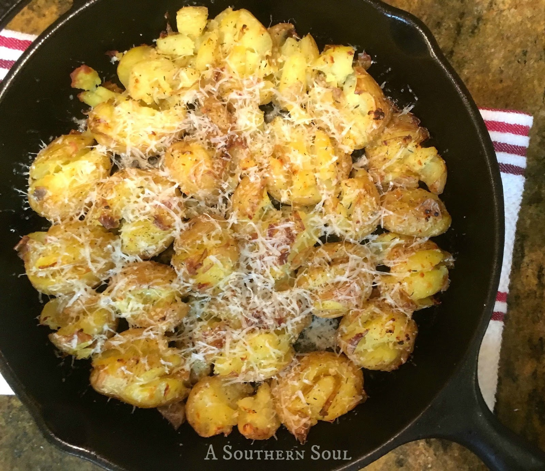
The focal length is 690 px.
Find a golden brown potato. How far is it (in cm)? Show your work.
Position in the image: (67, 257)
Opposite edges: (25, 264), (112, 250)
Apparent size = √((112 - 25)² + (264 - 250)²) = 88 px
Real size ≈ 5.4 cm
Distance = focal length × real size / apparent size = 690 × 5.4 / 88 = 42.3 cm
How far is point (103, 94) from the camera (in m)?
0.457
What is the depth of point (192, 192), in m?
0.427
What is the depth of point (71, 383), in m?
0.441
